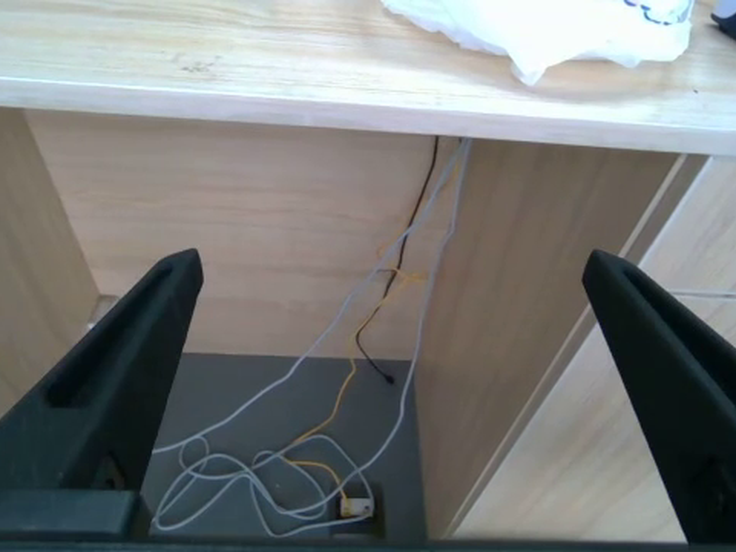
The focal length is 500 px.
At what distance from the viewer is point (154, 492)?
3.477 ft

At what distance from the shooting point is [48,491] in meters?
0.07

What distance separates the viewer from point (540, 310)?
55.1 cm

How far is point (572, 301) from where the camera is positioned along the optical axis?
0.48 metres

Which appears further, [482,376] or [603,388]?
[482,376]

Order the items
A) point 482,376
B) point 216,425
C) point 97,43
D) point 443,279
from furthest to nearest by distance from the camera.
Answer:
point 216,425 > point 443,279 > point 482,376 > point 97,43

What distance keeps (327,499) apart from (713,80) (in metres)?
0.99

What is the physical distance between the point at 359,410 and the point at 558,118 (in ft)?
3.25

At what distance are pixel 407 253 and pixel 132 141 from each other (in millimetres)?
542

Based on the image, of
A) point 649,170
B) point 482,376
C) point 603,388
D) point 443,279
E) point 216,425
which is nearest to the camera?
point 649,170

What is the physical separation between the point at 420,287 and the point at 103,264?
675mm

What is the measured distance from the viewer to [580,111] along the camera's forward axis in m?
0.32

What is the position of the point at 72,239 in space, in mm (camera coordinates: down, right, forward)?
(-71, -586, 1002)

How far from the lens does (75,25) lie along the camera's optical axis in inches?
13.66

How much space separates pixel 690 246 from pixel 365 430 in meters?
0.91

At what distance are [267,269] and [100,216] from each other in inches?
13.25

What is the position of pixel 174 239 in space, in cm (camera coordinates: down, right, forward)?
(-7.2, -39.3, 102.6)

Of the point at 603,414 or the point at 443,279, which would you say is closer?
the point at 603,414

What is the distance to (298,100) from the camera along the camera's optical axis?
0.29 meters

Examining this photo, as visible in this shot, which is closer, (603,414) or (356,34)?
(356,34)

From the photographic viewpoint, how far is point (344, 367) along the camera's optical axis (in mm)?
1270

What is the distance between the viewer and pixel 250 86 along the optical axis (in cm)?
29.3

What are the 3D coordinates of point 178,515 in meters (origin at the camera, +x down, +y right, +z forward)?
(0.494, -0.390, 1.033)
